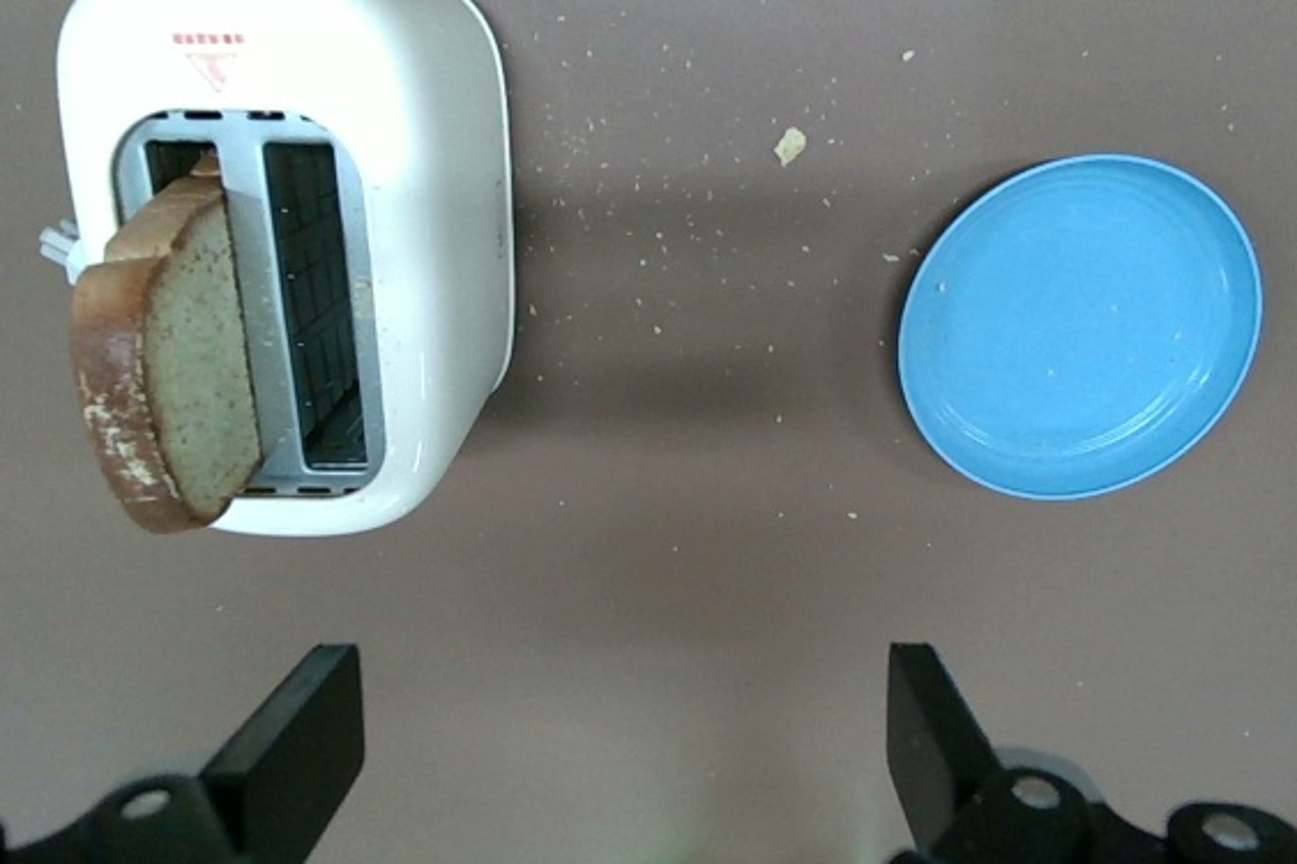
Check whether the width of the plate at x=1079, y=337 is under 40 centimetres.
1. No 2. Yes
2.
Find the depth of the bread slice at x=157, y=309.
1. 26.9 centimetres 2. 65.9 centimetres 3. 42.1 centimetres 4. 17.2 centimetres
1.
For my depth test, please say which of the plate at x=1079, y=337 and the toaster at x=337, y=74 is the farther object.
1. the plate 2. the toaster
1.
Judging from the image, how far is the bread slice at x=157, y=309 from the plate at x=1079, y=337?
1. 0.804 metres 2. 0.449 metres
2.
